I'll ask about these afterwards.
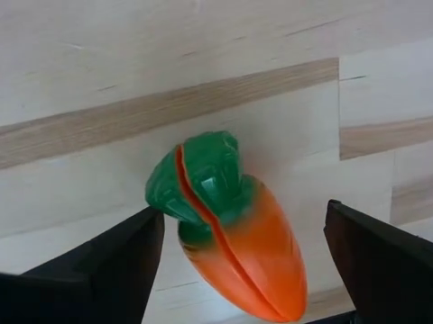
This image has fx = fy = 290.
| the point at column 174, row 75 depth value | 4.1 inches |
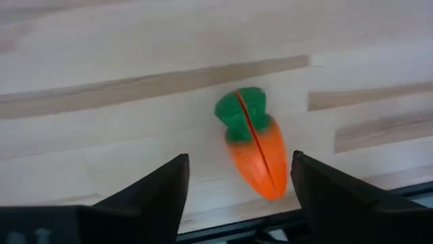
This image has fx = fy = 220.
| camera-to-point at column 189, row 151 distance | 6.8 inches |
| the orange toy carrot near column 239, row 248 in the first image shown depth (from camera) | 3.6 inches |
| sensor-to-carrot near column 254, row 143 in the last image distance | 5.4 inches |
